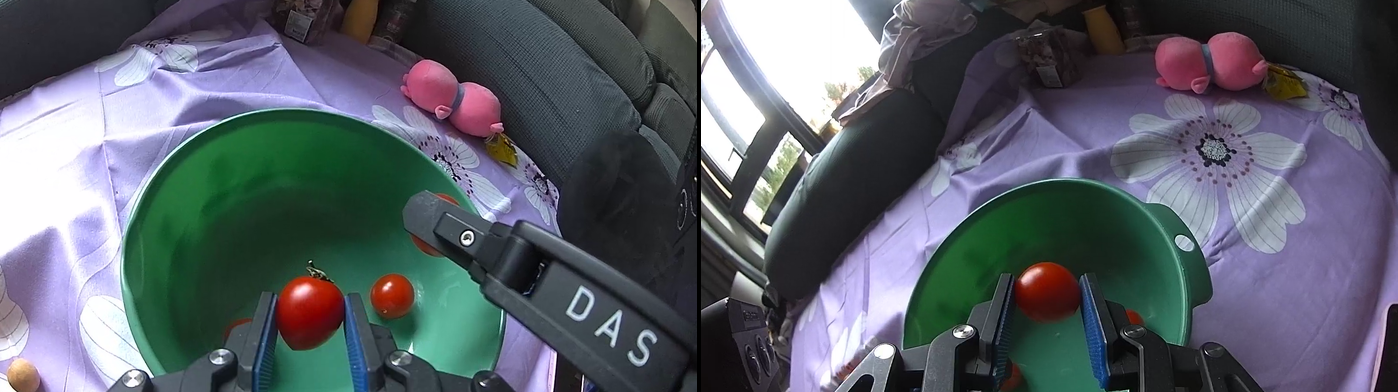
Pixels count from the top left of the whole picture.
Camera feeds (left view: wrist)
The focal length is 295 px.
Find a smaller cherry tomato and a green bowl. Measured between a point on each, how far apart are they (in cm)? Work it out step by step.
Smaller cherry tomato: at (392, 295), depth ~ 18.5 cm
Green bowl: at (198, 184), depth ~ 17.2 cm
Offset in the image plane ~ 14.2 cm
Depth offset = 18.5 - 17.2 = 1.3 cm
Distance = sqrt(offset in the image plane**2 + depth offset**2) = sqrt(14.2**2 + 1.3**2) = 14.3 cm
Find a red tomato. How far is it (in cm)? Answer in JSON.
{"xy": [308, 319], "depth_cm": 10.9}
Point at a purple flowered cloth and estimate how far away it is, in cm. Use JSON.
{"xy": [74, 184], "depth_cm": 19.1}
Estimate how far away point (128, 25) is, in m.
0.32
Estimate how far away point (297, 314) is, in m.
0.11
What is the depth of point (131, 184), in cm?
20.7
